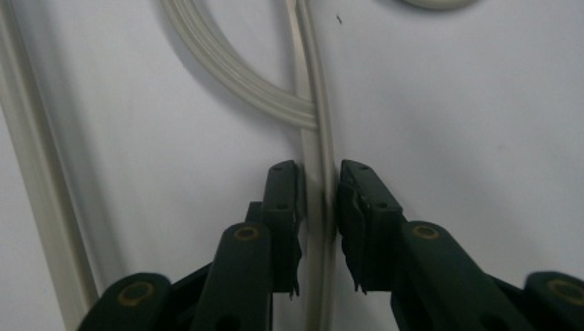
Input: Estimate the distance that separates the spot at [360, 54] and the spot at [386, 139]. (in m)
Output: 0.033
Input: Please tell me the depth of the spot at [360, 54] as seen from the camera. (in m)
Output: 0.111
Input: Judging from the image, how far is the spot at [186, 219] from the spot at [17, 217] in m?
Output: 0.058
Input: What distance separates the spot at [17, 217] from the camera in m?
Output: 0.103
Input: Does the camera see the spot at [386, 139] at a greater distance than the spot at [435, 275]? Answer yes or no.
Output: Yes.
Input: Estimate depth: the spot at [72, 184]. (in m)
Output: 0.104
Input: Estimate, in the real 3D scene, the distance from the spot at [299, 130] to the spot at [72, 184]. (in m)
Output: 0.082
